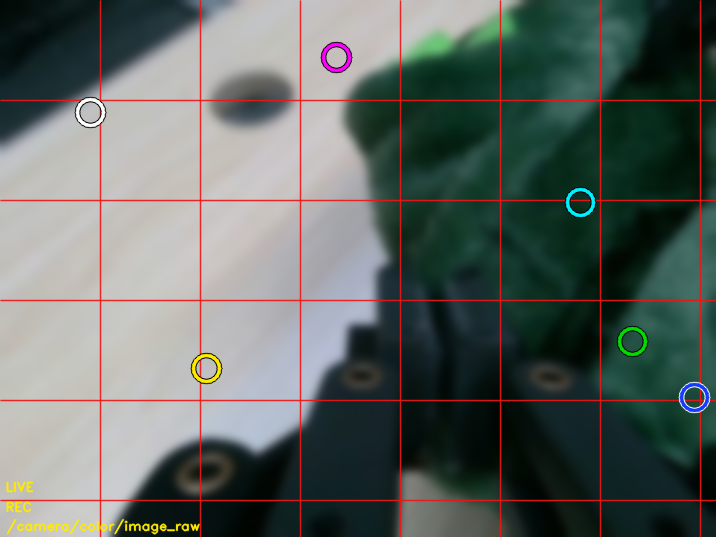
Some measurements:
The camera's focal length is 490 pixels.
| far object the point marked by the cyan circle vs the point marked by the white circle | the point marked by the white circle |
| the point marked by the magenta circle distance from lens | 313 millimetres |
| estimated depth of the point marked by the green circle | 92 millimetres |
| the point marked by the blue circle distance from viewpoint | 91 millimetres |
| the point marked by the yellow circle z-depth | 206 millimetres |
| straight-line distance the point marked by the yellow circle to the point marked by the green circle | 165 millimetres |
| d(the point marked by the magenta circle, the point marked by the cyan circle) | 222 millimetres |
